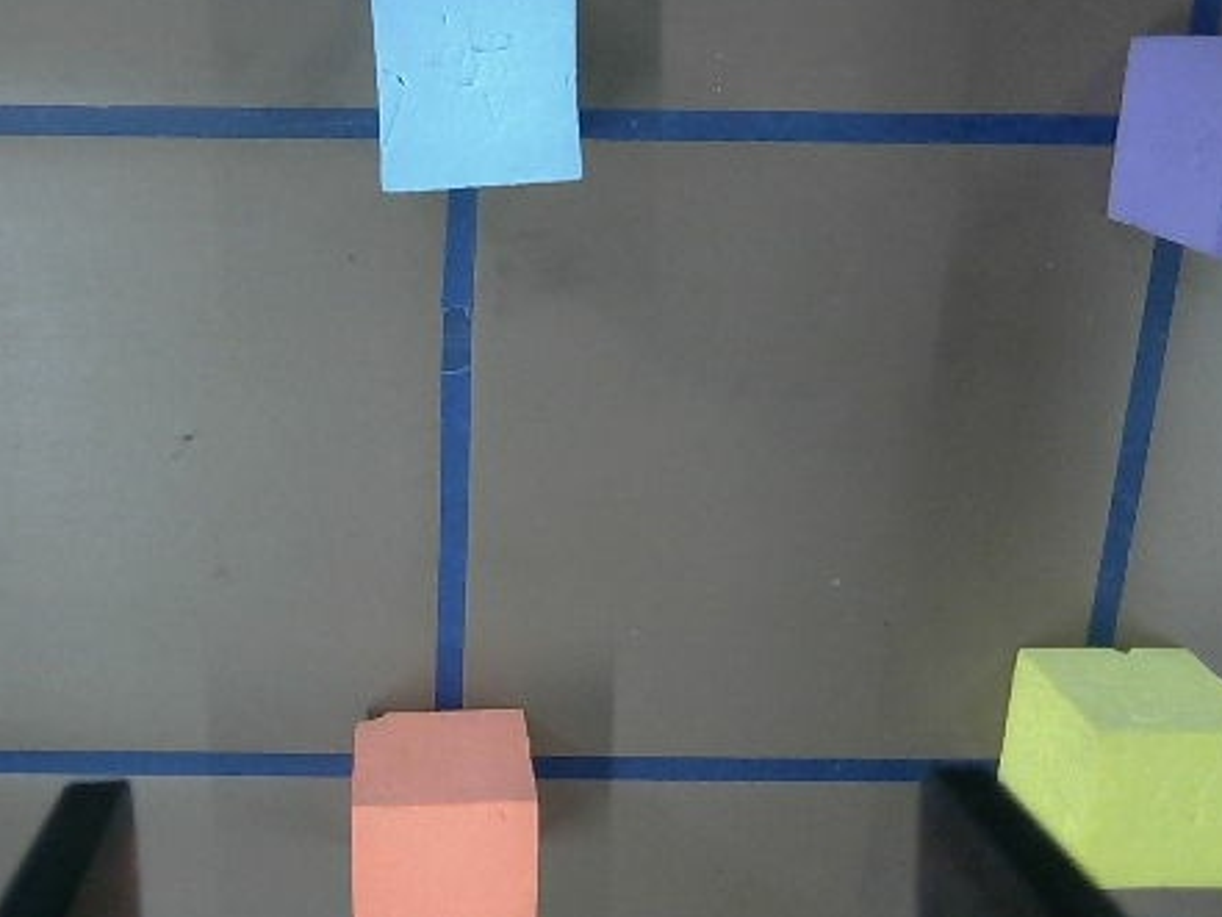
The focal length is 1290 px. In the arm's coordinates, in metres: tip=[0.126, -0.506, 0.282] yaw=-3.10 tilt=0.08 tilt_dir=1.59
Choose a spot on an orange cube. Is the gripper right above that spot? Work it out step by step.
Orange cube: at (447, 824)
Where the gripper would land: (461, 348)
Error right in the image ~ -0.009 m
Error up in the image ~ -0.148 m
Image right, in the arm's axes = (cos(yaw), sin(yaw)) = (cos(-3.10), sin(-3.10)) = (-0.999, -0.042)
Image up, in the arm's axes = (-sin(yaw), cos(yaw)) = (0.042, -0.999)
Move = error right * image right + error up * image up = -0.009 * (-0.999, -0.042) + (-0.148) * (0.042, -0.999) = (0.003, 0.148) m
New position = tip + move = (0.126, -0.506) + (0.003, 0.148) = (0.129, -0.358) m
Length of the move = sqrt(0.003**2 + 0.148**2) = 0.148 m
Lined up (within 0.02 m)? 0.148 >= 0.02, so no
